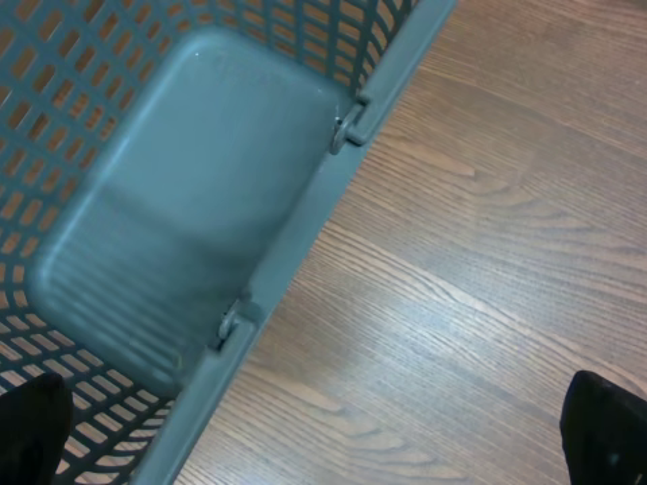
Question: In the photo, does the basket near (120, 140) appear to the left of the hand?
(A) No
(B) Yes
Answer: (B) Yes

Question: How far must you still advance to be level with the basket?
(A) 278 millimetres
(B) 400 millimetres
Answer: (B) 400 millimetres

